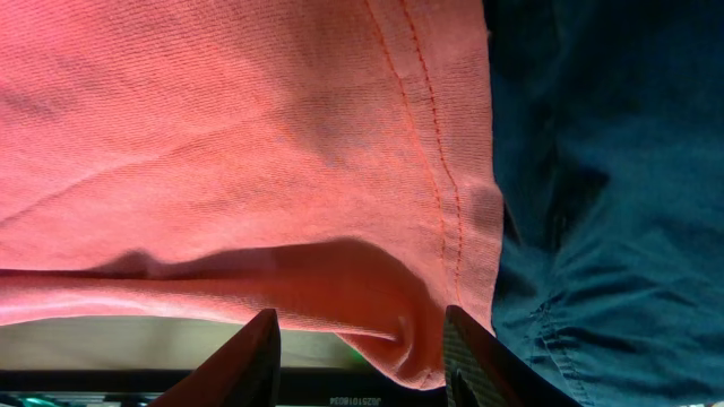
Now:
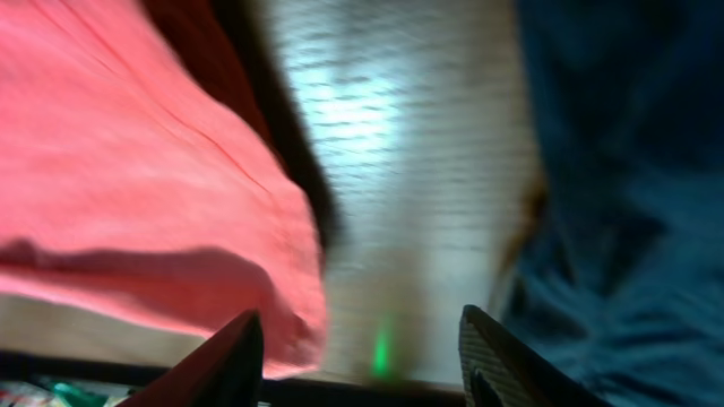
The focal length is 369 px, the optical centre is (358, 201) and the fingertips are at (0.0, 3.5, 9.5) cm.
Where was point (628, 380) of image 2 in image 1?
[584, 334]
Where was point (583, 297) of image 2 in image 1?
[529, 255]
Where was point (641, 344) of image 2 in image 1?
[593, 297]
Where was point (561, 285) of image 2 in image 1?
[510, 247]
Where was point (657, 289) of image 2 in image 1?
[604, 242]
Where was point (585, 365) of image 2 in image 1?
[541, 323]
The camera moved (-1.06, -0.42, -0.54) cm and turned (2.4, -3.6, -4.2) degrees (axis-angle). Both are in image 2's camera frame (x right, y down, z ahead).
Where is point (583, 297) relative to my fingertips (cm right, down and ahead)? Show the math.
Match in image 1: (529, 255)
Lens distortion: small
Corrected for the turn = (529, 255) rotated by (-2.4, 3.6, 4.2) degrees = (554, 287)
Disparity in x = 554 - 583 = -29 px
Pixels from centre = 554 - 358 = 196 px
Depth = (focal length × move right - pixels from centre × move ahead) / disparity = (369 × (-1.06) - 196 × (-0.54)) / (-29) = (-391.14 - (-105.84)) / (-29) = -285.3 / (-29) = 9.8 cm
Right of the camera = (x - centre x) × depth / focal length = (583 - 358) × 9.8 / 369 = 6.0 cm
Down from the camera = (y - centre y) × depth / focal length = (297 - 201) × 9.8 / 369 = 2.5 cm
From the fingertips = (right, down, depth) - fingertips = (6.0, 2.5, 9.8) - (0.0, 3.5, 9.5) = (6.0, -1.0, 0.3) cm
Between the fingers? no
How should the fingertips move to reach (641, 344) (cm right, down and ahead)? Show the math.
Match in image 1: (593, 297)
Lens distortion: small
Corrected for the turn = (593, 297) rotated by (-2.4, 3.6, 4.2) degrees = (622, 337)
Disparity in x = 622 - 641 = -19 px
Pixels from centre = 622 - 358 = 264 px
Depth = (focal length × move right - pixels from centre × move ahead) / disparity = (369 × (-1.06) - 264 × (-0.54)) / (-19) = (-391.14 - (-142.56)) / (-19) = -248.58 / (-19) = 13.1 cm
Right of the camera ≈ 10.2 cm
Down from the camera ≈ 5.1 cm
From the fingertips = (right, down, depth) - fingertips = (10.2, 5.1, 13.1) - (0.0, 3.5, 9.5) = (10.2, 1.6, 3.6) cm
Between the fingers? no
